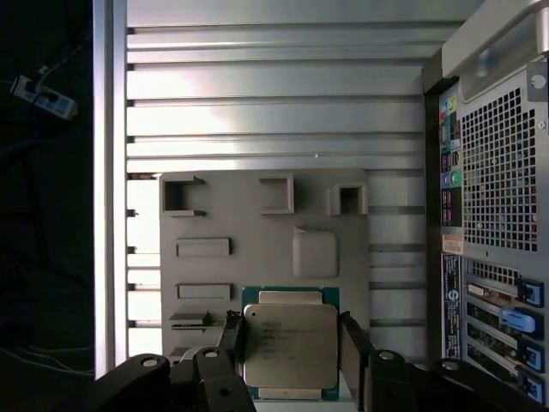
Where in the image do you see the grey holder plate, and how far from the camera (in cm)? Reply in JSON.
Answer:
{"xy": [258, 258], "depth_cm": 35.5}

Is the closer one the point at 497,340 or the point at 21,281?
the point at 497,340

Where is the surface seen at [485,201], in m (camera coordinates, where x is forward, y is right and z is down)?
(0.268, 0.169, -0.009)

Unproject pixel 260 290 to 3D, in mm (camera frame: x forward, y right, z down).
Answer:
(157, -6, 36)

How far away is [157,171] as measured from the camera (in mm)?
366

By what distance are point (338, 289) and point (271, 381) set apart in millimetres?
52

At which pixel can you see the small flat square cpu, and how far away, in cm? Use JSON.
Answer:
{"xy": [291, 350], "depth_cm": 15.0}

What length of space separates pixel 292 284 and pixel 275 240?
0.160 ft

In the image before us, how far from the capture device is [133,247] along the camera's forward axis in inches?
14.50

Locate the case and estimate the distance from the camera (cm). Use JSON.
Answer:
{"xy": [493, 172], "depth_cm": 26.2}

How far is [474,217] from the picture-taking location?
0.941 feet

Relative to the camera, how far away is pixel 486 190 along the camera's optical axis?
26.6 cm

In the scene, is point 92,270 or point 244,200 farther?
point 92,270

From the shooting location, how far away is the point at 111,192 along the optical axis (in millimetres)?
370

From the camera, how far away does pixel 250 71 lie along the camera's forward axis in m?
0.364

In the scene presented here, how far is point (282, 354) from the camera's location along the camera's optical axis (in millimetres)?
150

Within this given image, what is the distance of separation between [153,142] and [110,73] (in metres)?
0.090

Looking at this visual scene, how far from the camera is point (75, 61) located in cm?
121.5

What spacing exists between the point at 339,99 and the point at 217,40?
0.480ft

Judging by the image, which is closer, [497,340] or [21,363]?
[497,340]
